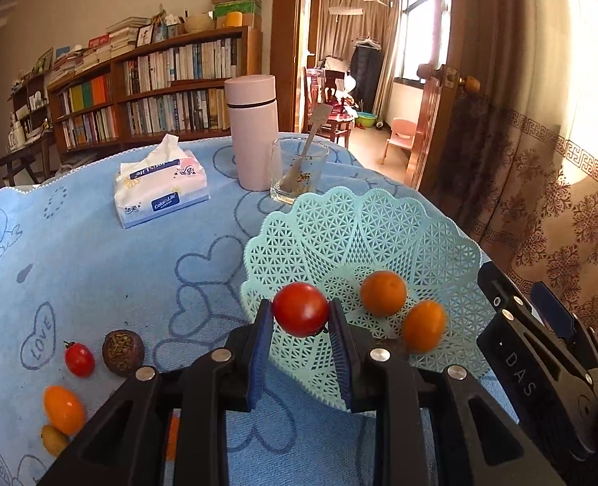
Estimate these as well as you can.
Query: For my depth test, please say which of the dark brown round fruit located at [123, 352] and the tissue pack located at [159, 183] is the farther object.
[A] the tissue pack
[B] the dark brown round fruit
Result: A
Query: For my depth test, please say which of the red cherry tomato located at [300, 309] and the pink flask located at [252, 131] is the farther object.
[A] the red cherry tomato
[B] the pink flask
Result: B
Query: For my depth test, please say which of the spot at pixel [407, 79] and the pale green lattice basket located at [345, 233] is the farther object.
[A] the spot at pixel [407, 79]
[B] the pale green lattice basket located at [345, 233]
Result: A
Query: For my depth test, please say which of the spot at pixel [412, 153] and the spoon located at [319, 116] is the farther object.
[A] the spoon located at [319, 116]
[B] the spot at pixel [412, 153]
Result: B
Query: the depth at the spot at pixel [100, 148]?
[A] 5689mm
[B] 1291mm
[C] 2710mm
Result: B
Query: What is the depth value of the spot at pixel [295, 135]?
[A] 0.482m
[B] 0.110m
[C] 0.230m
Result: A
